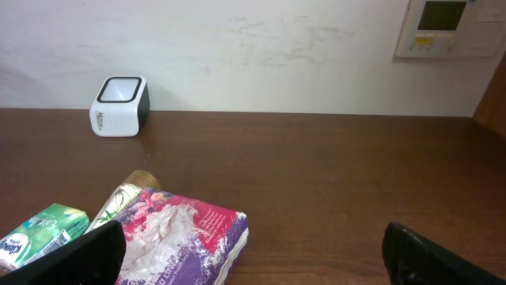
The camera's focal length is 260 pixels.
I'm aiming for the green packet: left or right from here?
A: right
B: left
B: left
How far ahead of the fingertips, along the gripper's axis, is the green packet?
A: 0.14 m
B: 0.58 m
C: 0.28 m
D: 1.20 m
A: 0.14 m
